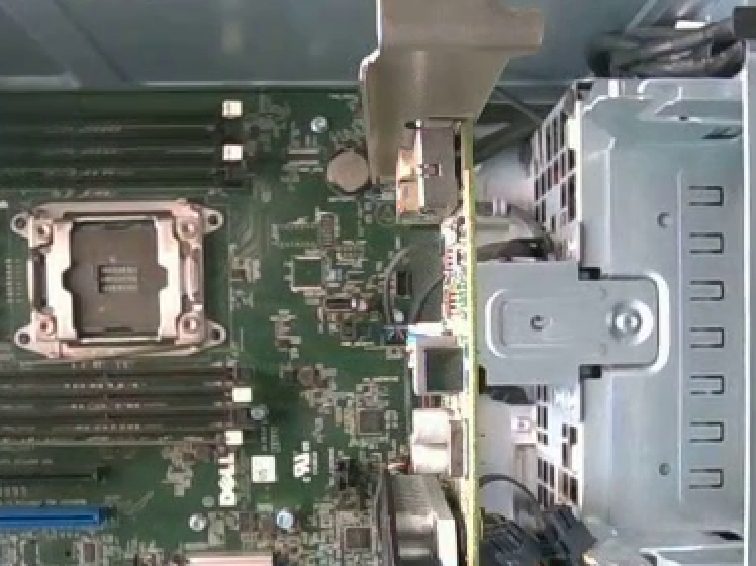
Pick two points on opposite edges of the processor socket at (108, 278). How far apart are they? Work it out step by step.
Actual span ≈ 8.4 cm
Opposite edges: (30, 280), (204, 277)
Span in pixels = √((204 − 30)² + (280 − 277)²) = 174 px
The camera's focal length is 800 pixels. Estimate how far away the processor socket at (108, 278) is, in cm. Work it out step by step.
Depth = focal length × actual span ÷ span in pixels = 800 × 8.4 ÷ 174 = 38.6 cm
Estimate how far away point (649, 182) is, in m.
0.317
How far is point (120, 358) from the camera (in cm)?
38.8
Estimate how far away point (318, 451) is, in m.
0.396
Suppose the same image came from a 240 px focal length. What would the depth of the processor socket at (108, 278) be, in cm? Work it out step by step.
Depth = focal length × actual span ÷ span in pixels = 240 × 8.4 ÷ 174 = 11.6 cm
